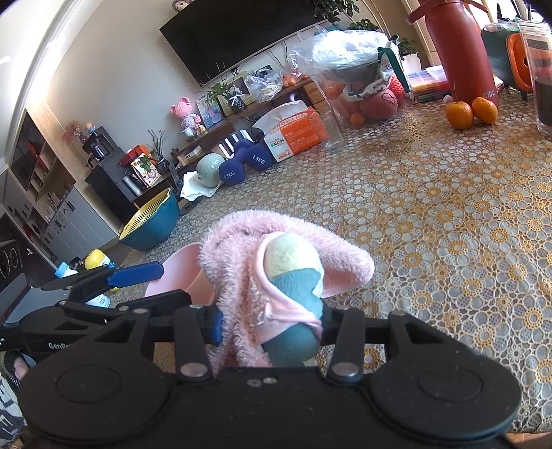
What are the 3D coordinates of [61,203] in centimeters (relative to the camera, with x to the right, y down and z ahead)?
(-298.3, -45.0, 275.2)

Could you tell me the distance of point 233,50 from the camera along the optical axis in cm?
157.4

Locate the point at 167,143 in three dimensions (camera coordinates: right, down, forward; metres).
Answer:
(-1.029, -0.914, 2.290)

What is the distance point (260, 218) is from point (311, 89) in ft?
5.47

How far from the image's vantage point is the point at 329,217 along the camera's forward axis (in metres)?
0.34

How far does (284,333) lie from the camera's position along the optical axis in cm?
8.8

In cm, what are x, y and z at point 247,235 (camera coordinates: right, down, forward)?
(-1.2, 0.0, 12.8)

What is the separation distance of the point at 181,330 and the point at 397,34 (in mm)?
1975

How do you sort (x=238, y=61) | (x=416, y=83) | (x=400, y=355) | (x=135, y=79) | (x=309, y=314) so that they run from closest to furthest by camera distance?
(x=400, y=355) → (x=309, y=314) → (x=416, y=83) → (x=238, y=61) → (x=135, y=79)

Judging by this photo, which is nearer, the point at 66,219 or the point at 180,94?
the point at 180,94

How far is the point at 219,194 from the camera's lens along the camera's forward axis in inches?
25.24

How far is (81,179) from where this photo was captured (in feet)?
8.32

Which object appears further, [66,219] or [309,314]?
[66,219]

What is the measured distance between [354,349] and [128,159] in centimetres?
282.1

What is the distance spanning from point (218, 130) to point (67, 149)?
7.092 feet

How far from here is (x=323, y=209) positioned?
0.36 m

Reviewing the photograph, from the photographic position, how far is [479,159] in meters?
0.25

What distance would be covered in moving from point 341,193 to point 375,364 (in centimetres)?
25.6

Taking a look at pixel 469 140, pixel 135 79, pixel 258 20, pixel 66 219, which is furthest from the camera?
pixel 66 219

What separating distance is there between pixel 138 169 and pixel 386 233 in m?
2.56

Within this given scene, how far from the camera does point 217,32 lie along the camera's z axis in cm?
147.2

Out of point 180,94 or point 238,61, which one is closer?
point 238,61

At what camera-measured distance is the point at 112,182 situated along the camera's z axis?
90.81 inches
